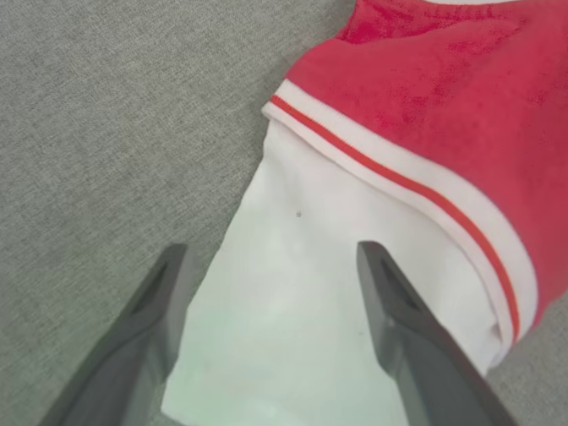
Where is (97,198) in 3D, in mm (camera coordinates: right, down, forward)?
(-79, -6, 174)

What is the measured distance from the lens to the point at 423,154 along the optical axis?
5.77 inches

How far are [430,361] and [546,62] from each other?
13.8 centimetres

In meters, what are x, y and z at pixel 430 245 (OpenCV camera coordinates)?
(0.048, 0.011, 0.137)

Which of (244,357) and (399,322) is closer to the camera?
(399,322)

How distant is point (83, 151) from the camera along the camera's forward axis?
17.7 centimetres

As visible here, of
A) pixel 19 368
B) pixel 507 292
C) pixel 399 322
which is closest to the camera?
pixel 399 322

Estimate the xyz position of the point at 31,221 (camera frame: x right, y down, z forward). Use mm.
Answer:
(-105, 4, 171)

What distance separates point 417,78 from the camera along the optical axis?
0.530 ft

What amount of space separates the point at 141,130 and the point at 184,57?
41 mm

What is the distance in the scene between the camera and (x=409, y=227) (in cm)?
14.2

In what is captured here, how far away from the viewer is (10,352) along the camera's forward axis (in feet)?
0.54

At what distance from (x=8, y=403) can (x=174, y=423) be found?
0.07 metres

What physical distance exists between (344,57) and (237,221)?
0.08 meters

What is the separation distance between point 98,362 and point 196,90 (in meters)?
0.14

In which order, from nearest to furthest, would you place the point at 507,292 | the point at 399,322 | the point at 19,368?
1. the point at 399,322
2. the point at 507,292
3. the point at 19,368

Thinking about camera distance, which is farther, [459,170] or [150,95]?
[150,95]

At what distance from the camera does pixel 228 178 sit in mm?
179

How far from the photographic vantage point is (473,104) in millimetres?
147

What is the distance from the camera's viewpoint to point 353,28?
0.19 metres

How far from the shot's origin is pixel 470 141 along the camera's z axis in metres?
0.14

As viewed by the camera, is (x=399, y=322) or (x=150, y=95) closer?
(x=399, y=322)

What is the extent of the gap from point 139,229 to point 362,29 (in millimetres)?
135
